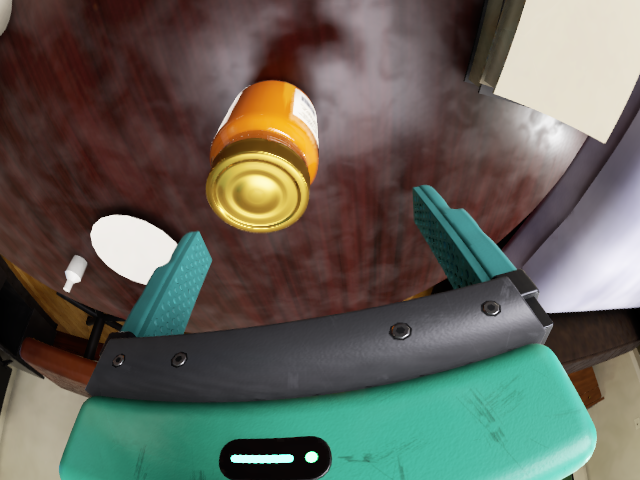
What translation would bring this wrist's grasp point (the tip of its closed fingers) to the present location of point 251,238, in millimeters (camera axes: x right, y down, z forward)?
(-72, 6, 192)

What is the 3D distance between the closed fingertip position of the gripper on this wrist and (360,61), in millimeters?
144

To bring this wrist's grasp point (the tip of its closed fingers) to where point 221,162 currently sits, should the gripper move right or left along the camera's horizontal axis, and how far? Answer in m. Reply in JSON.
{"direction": "left", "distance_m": 0.044}

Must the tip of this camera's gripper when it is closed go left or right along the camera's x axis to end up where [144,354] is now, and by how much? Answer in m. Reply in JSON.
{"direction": "left", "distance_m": 0.037}

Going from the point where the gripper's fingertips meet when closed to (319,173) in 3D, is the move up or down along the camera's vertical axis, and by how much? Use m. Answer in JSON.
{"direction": "up", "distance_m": 0.055}

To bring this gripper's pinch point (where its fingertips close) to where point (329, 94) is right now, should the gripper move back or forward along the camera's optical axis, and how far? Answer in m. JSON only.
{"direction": "forward", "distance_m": 0.071}

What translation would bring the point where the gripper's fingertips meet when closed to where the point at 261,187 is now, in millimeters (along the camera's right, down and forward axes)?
(-25, -21, 9)

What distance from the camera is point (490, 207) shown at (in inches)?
12.56

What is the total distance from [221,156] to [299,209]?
5.4 cm

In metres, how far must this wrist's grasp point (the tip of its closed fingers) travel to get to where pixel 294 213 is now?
0.026

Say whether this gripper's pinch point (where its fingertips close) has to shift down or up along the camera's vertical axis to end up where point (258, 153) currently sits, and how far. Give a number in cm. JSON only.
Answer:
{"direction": "up", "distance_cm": 3.6}

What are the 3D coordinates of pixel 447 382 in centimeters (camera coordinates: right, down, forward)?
(2.2, 2.5, 4.5)

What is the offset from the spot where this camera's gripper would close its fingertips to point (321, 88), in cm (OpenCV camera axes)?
(0.9, -11.3, 6.7)

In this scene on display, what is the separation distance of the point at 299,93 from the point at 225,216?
107 millimetres

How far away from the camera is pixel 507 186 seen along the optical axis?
295mm

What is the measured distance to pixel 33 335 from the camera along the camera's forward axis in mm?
1291

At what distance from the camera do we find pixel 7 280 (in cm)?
108.0

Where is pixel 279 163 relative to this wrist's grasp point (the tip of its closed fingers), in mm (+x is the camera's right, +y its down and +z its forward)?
(-13, -31, -3)

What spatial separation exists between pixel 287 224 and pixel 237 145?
57 mm

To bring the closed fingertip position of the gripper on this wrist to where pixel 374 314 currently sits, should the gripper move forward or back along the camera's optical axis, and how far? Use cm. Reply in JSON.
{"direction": "back", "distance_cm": 8.9}
